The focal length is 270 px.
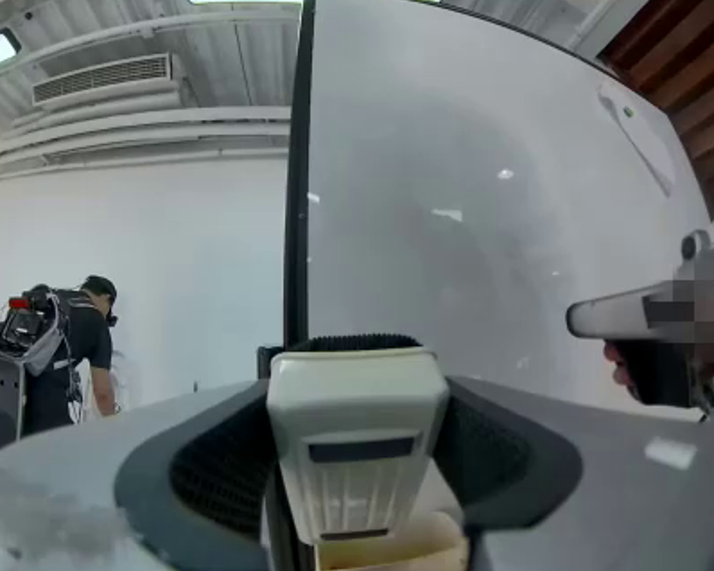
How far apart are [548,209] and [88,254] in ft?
9.205

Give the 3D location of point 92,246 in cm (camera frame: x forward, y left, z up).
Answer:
(166.3, 218.9, 23.0)

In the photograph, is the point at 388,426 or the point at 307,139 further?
the point at 307,139

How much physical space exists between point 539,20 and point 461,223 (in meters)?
2.058

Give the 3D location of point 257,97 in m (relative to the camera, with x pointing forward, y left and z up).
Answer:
(1.738, 0.792, 1.474)

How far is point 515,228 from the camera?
0.291 m

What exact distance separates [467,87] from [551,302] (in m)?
0.311

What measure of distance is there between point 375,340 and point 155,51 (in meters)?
2.303

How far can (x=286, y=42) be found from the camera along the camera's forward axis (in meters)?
1.282

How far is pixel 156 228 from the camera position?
1.796 metres

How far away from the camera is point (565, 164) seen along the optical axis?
32.7cm

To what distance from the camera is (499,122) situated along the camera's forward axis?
310mm

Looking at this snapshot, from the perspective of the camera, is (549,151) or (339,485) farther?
(549,151)

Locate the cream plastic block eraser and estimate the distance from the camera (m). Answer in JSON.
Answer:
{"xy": [356, 449], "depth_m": 0.080}

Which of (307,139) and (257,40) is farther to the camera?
(257,40)

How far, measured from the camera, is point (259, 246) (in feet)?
6.385

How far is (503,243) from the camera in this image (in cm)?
28.5

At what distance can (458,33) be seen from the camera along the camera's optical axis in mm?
326
